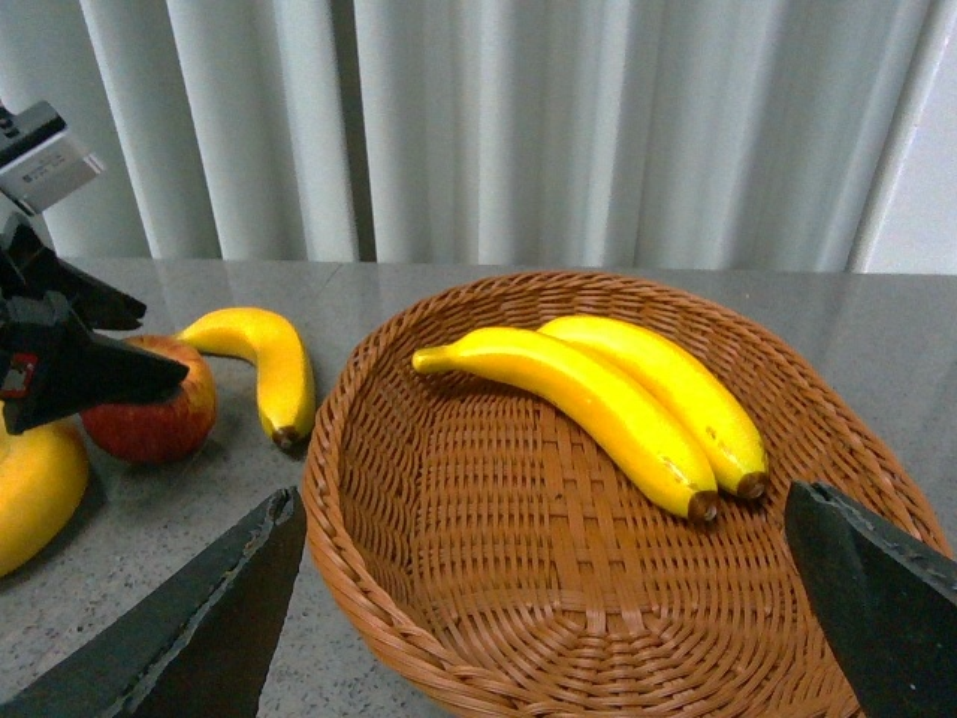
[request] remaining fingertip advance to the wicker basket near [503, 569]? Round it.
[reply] 0.11 m
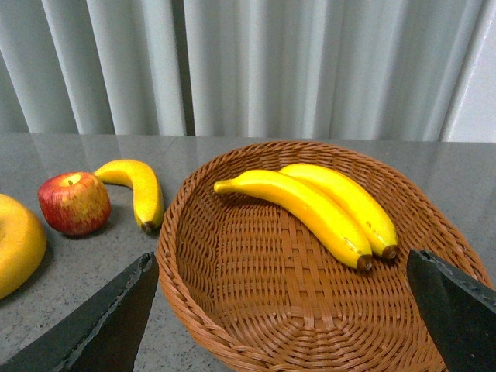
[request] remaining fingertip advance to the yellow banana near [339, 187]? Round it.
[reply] 0.24 m
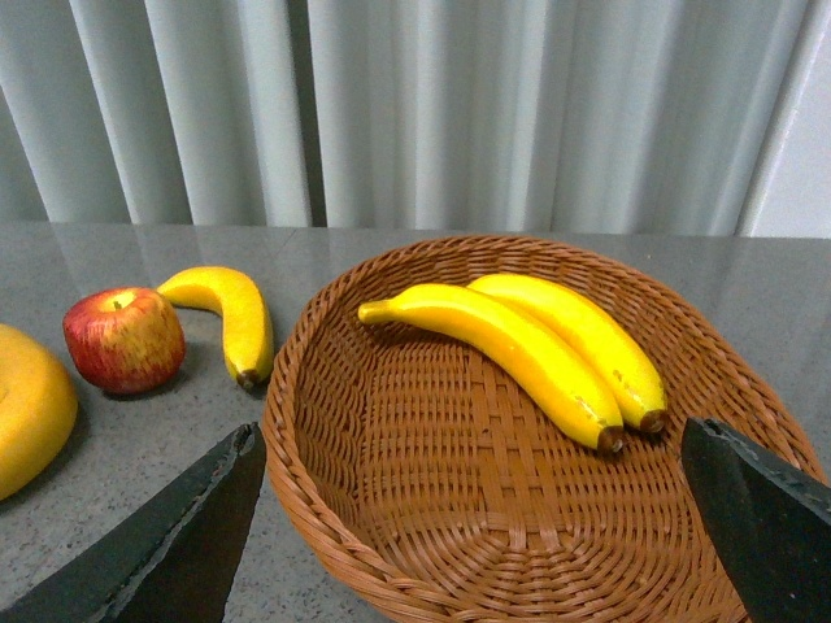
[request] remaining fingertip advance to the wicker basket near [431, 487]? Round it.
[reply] 0.12 m
